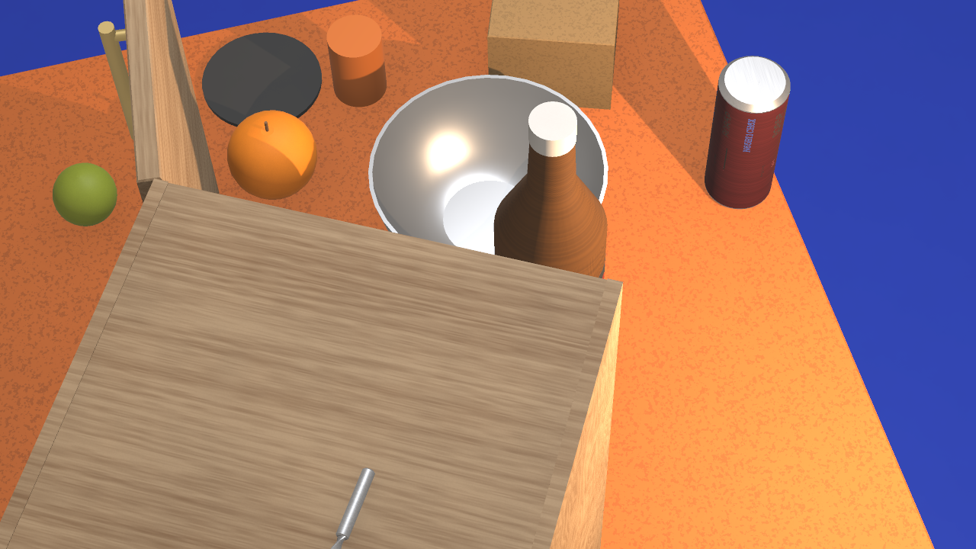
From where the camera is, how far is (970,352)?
236.1 centimetres

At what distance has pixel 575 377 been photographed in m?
0.95

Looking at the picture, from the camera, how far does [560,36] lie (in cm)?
144.8

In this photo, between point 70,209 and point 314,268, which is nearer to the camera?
point 314,268

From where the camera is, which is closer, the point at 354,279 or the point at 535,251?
the point at 354,279

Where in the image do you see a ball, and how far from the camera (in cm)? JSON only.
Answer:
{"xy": [85, 194], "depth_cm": 142.3}

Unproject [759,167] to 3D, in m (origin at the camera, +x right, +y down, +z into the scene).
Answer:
(0.207, -0.082, 1.409)

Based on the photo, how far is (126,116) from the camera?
132.0 cm

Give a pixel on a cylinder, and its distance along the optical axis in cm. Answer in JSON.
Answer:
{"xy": [357, 60], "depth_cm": 146.8}

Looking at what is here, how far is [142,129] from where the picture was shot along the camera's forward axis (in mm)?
1037

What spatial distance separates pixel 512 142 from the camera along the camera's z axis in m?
1.47

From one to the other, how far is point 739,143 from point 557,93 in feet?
0.49

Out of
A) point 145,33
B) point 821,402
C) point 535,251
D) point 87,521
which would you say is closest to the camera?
point 87,521

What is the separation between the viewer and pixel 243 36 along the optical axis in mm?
1556

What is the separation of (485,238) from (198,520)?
1.881 ft

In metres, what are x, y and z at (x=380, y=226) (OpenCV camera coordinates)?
(-0.085, -0.038, 1.457)

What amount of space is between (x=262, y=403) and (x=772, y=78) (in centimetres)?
56.8

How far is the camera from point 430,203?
145.8 cm

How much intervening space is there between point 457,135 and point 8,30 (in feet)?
4.58
